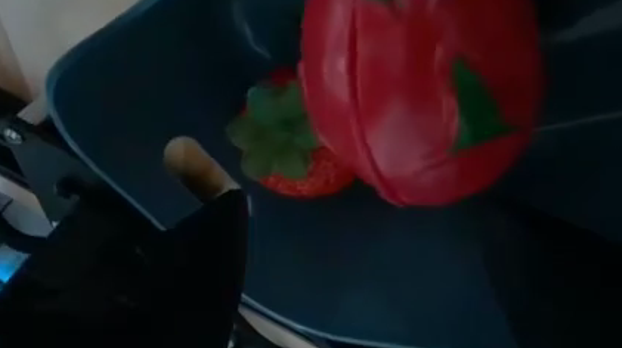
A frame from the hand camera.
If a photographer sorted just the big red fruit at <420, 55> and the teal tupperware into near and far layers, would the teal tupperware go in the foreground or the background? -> the background
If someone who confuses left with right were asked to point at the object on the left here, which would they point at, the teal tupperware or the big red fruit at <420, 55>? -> the big red fruit
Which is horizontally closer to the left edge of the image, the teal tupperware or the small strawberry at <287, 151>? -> the teal tupperware
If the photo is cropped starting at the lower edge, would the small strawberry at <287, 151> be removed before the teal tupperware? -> yes
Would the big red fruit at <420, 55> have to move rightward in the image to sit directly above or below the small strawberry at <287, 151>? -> no
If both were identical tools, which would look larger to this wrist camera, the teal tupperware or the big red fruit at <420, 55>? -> the big red fruit
